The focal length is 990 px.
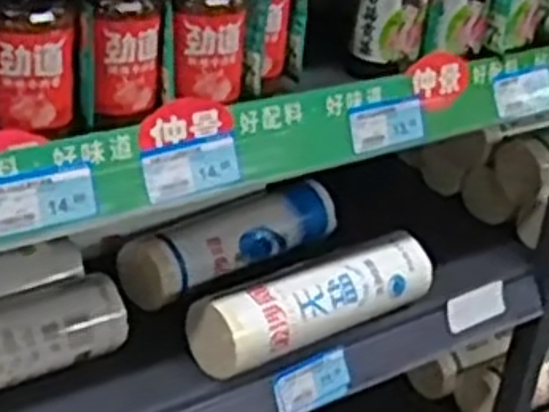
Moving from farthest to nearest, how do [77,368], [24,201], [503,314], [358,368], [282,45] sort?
[503,314], [358,368], [77,368], [282,45], [24,201]

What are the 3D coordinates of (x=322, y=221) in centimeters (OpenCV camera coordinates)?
(5.0, 1.6, 104.8)

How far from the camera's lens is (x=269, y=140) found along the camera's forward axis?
717 mm

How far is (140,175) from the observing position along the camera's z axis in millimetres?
659

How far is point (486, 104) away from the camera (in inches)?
33.52

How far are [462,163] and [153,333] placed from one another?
0.45 meters

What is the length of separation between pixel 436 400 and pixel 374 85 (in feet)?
1.94

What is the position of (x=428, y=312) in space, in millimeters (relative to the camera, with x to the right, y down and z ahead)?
(151, 104, 993)

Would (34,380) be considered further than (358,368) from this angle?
No

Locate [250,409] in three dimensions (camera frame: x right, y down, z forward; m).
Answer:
(-0.021, 0.174, 0.858)

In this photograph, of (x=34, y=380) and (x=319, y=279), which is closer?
(x=34, y=380)

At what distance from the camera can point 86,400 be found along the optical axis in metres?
0.82

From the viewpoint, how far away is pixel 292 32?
0.75 meters

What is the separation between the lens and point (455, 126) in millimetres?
833

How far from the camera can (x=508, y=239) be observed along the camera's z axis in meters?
1.12

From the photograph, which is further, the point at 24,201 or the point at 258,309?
the point at 258,309

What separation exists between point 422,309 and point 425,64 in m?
0.28

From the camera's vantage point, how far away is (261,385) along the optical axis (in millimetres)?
867

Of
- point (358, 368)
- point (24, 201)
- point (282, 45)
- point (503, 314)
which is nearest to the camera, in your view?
point (24, 201)

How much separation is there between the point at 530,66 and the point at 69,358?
472mm

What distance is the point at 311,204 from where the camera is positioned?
104.0 cm

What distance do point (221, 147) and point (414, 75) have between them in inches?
7.70

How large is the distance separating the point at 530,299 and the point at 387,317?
0.702 ft
